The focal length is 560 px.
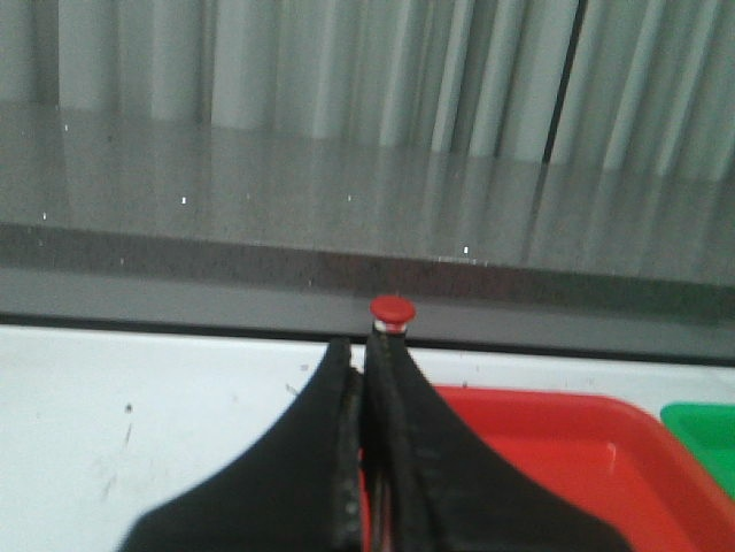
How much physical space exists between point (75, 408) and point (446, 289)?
1.080 ft

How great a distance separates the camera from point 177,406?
0.43 metres

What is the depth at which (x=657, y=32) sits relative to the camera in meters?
1.15

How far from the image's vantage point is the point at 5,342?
48.9cm

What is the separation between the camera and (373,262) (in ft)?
1.75

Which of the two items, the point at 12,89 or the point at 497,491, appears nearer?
the point at 497,491

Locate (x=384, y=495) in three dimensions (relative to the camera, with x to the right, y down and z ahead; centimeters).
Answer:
(0.2, 3.8, 8.8)

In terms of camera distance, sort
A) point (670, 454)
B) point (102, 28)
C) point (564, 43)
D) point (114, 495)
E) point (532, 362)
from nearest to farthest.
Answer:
point (114, 495)
point (670, 454)
point (532, 362)
point (102, 28)
point (564, 43)

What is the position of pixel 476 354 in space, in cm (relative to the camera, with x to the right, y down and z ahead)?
(11.0, 10.6, 57.5)

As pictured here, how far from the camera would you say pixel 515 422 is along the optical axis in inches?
17.39

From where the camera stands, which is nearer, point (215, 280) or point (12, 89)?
point (215, 280)

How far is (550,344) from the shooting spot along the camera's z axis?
0.59 m

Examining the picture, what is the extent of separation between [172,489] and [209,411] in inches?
3.23

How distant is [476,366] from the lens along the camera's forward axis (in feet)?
1.81

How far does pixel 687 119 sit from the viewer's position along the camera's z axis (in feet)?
4.00

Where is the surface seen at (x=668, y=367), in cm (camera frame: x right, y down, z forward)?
(31.7, 12.3, 59.9)

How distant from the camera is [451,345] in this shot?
57.8 centimetres

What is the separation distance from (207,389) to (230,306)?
98 millimetres

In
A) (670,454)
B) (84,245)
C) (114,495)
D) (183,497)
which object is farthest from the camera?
(84,245)

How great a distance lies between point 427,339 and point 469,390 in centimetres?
13.1

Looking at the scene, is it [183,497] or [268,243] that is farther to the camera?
[268,243]

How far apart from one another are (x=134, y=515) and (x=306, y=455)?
31.5 centimetres

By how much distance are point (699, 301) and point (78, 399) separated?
1.887 feet
